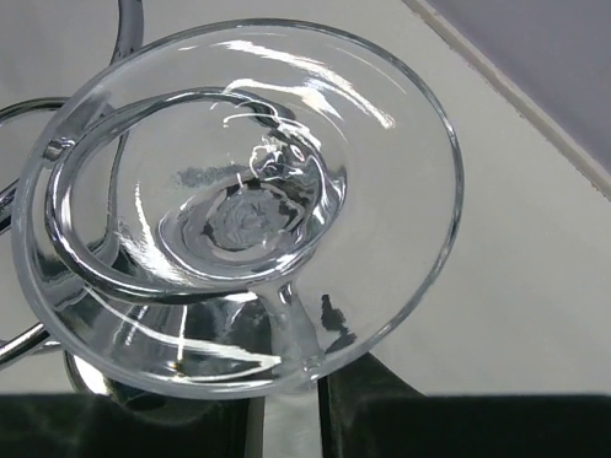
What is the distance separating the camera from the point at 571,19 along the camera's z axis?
318 mm

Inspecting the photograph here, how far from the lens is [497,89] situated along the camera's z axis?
39.1cm

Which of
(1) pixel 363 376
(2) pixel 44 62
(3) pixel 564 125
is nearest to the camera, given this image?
(1) pixel 363 376

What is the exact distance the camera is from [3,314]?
1.105ft

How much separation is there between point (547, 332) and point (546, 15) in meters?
0.217

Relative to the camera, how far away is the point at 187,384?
84mm

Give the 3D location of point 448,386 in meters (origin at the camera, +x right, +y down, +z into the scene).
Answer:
(0.085, 0.094, 0.281)

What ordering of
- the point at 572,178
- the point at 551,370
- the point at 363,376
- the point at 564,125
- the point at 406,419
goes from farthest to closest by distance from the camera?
the point at 564,125, the point at 572,178, the point at 551,370, the point at 363,376, the point at 406,419

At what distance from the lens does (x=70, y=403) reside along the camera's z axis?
3.4cm

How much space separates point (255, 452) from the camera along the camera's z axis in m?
0.098

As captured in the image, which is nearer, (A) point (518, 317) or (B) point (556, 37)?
(A) point (518, 317)

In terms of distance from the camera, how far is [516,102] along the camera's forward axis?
381mm

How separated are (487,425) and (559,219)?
0.337m

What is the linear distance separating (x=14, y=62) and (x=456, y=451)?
1.809ft

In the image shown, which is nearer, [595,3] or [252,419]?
[252,419]

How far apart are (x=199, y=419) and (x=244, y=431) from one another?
0.080 ft

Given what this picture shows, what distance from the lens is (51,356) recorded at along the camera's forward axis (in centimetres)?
31.9

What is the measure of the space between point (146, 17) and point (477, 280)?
0.395 m

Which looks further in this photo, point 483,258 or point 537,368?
point 483,258

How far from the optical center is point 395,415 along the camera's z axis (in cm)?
3.2

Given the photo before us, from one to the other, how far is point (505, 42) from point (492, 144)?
91mm

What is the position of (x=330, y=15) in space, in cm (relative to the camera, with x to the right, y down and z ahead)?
(2.3, -19.7, 45.1)

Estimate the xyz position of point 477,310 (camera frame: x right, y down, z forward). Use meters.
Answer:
(0.109, 0.051, 0.302)
